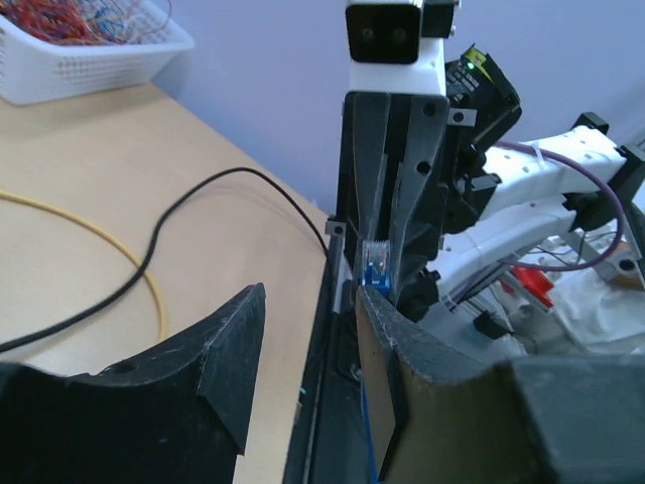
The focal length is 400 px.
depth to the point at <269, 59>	27.6 in
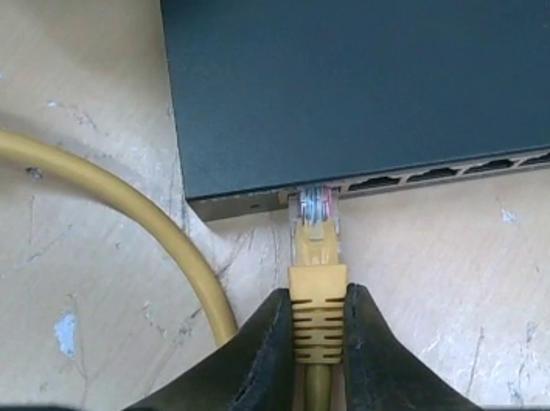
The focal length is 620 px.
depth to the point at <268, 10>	5.4 in
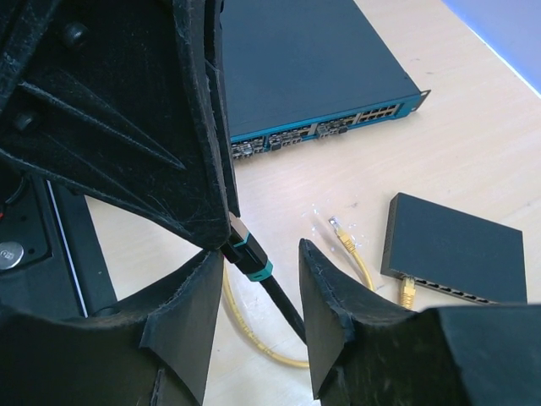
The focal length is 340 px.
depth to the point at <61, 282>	13.1 in
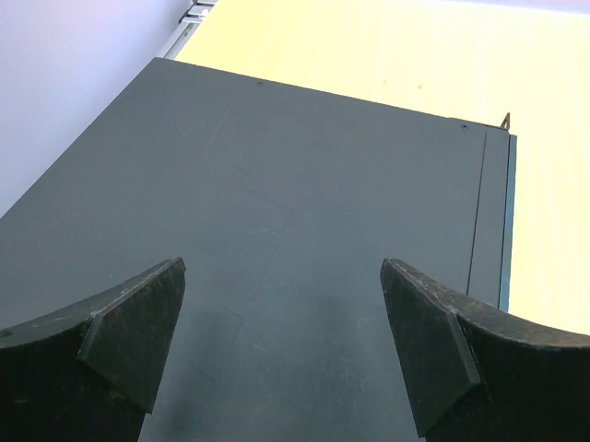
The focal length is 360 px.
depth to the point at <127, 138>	10.1 in
